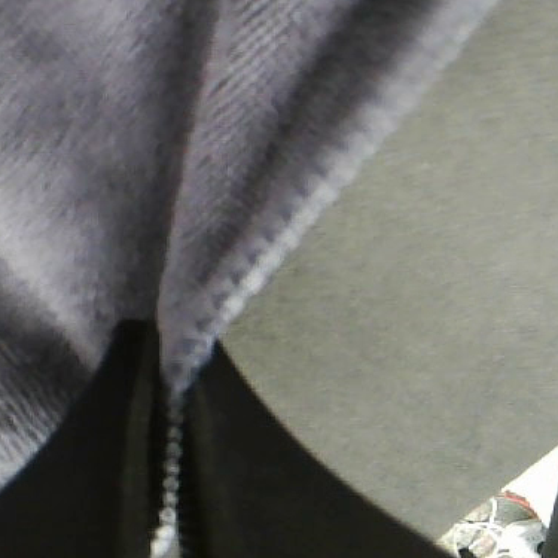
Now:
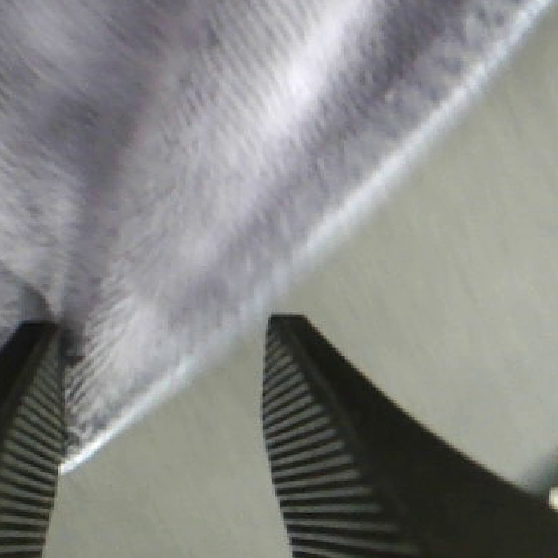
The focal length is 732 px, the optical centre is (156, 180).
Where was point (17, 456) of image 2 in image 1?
on the gripper
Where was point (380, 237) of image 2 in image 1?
[376, 208]
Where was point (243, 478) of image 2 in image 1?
hidden
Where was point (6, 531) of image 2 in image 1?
on the gripper
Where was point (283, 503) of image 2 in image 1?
on the gripper
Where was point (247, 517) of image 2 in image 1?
hidden
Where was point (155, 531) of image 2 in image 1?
hidden
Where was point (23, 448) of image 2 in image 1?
on the gripper
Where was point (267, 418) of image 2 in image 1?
on the gripper
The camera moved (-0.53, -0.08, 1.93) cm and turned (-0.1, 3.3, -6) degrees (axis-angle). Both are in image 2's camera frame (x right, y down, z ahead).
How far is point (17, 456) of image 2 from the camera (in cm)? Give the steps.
Match in image 1: it moves with the camera, so can't triangulate
Depth by eye ≈ 8.8 cm
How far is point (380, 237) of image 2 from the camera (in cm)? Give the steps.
Match in image 1: (376, 208)
Lens distortion: small
With the camera's turn undone = (376, 208) rotated by (0.1, -3.3, 6) degrees = (327, 227)
Parallax in x = 327 − 380 = -53 px
Pixels from centre = 327 − 156 = 171 px
Depth = (focal length × move right − pixels from centre × move ahead) ÷ parallax = (732 × (-0.53) − 171 × 1.93) ÷ (-53) = (-387.96 − 330.03) ÷ (-53) = -717.99 ÷ (-53) = 13.5 cm
